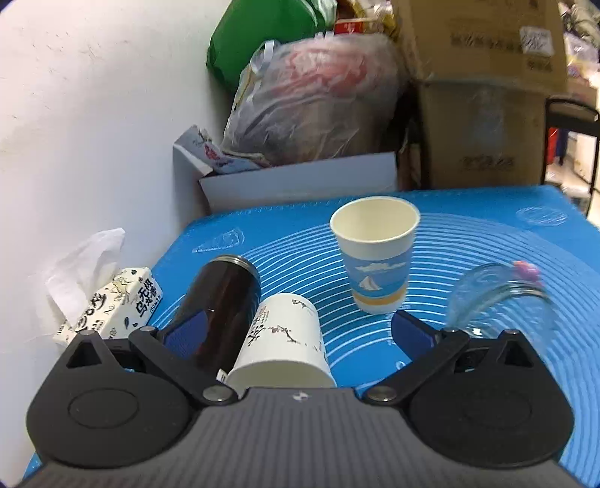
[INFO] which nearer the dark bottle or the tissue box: dark bottle
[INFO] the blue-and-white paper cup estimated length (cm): 10.1
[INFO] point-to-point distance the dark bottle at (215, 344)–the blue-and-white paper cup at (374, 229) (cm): 15.8
